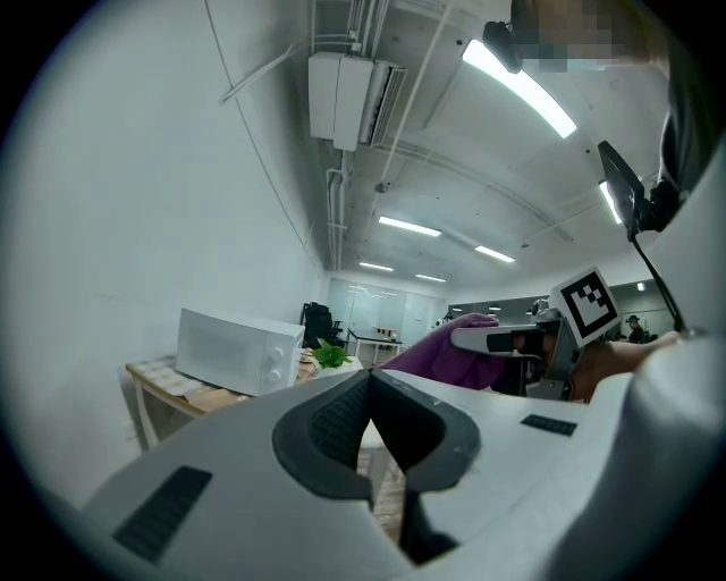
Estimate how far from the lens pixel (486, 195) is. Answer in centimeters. In camera coordinates, pixel (486, 195) has a depth of 272.5cm.
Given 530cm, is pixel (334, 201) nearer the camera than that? yes
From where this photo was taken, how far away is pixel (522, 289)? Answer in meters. Along the camera's viewing axis, pixel (522, 289) is 4.384m out.
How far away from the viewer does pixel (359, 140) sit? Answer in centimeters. The z-distance from the camera to pixel (359, 140) is 155.5cm.
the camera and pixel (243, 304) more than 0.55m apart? yes
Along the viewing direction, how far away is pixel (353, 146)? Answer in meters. From the lens, pixel (353, 146) is about 1.592m away.
